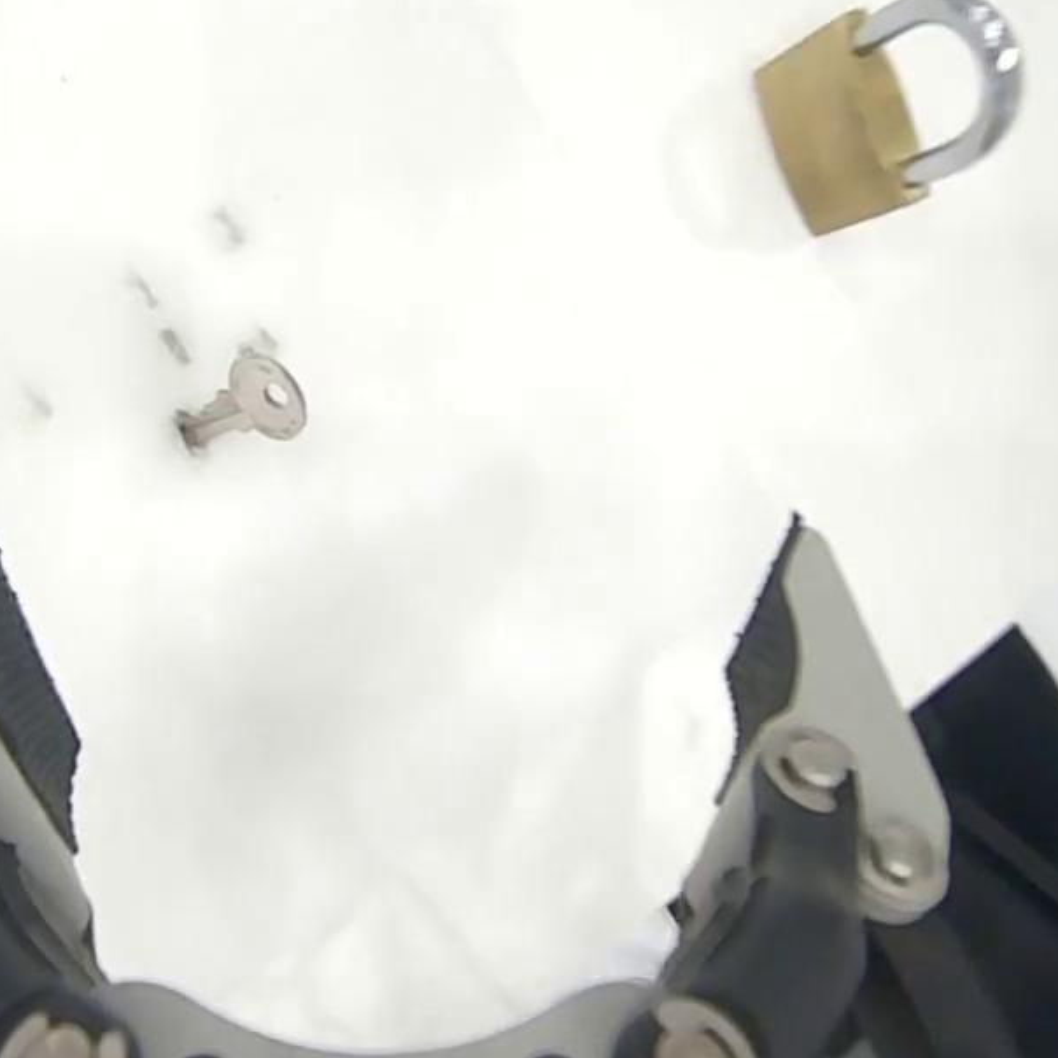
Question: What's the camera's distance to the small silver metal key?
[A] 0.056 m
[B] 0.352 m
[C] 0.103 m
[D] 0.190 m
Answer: D

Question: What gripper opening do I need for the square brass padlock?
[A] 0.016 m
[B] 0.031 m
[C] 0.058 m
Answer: C

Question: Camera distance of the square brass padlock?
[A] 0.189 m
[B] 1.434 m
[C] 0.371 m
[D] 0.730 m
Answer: A

